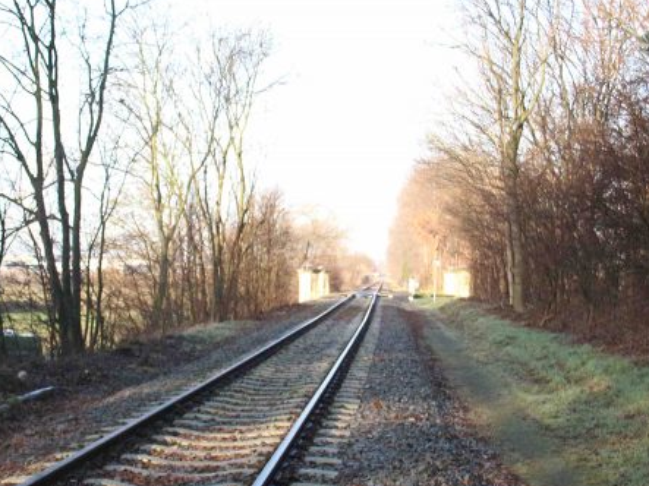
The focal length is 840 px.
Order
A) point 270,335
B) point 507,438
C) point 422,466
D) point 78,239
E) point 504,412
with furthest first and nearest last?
1. point 270,335
2. point 78,239
3. point 504,412
4. point 507,438
5. point 422,466

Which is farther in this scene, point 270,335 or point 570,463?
point 270,335

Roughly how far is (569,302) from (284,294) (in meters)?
32.7

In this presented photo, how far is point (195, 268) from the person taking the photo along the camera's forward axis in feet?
132

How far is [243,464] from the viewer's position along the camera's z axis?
298 inches

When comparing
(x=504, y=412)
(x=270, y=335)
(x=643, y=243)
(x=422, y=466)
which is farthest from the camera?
(x=270, y=335)

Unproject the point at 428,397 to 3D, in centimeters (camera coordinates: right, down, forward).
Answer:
(154, 231, 1250)

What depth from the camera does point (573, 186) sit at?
66.5 ft

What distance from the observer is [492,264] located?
138ft

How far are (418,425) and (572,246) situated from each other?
1353 cm

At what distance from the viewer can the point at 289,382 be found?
13.7 meters

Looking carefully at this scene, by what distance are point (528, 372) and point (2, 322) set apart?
14109 mm

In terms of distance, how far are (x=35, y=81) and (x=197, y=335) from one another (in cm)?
838

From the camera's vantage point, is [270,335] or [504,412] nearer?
[504,412]

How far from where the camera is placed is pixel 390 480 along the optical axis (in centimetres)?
727

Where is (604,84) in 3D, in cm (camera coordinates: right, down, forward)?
(663, -375, 2033)

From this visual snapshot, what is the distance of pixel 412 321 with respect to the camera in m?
33.2

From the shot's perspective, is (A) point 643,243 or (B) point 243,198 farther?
(B) point 243,198

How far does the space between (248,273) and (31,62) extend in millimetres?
25533

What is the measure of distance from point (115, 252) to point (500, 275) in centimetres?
1795

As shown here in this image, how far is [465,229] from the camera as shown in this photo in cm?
4266

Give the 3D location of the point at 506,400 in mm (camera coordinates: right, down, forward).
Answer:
(2868, 2504, 13329)

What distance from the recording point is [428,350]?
20.9 meters
